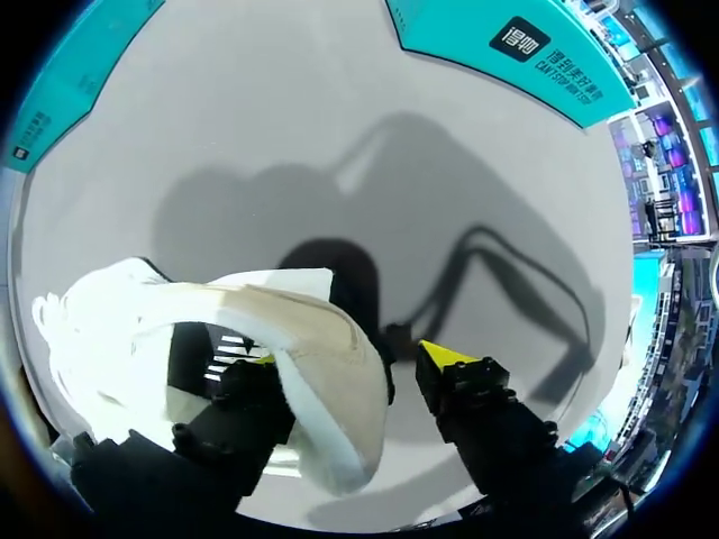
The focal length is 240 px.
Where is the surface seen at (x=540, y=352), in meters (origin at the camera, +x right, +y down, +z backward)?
(0.198, 0.105, -0.198)

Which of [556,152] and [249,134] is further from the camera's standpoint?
[556,152]

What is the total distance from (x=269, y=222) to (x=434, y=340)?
0.148 metres

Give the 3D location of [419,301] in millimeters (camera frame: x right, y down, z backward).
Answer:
(40, 31, -169)

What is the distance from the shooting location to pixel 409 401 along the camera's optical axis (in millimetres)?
167

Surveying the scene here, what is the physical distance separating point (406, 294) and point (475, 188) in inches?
4.24

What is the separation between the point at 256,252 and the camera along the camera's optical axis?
14.7 cm

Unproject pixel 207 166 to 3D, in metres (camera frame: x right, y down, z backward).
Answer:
(-0.117, -0.068, -0.139)

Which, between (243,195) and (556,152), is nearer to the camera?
(243,195)

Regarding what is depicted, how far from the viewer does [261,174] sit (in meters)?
0.148

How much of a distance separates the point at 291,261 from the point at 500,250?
170 mm

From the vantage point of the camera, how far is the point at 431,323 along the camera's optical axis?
170 millimetres

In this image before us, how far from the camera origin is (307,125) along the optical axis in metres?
0.154

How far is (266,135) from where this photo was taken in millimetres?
148

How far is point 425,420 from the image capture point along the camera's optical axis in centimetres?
17.0

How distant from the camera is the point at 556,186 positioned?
20.5cm

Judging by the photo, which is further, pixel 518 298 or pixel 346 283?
pixel 518 298

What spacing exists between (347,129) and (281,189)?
2.62 inches

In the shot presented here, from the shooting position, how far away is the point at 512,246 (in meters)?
0.187

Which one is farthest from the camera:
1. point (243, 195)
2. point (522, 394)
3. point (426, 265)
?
point (522, 394)

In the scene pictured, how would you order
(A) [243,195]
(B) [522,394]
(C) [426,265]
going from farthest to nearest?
(B) [522,394] → (C) [426,265] → (A) [243,195]

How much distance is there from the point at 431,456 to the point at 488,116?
1.147ft

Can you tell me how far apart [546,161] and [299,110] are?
269mm
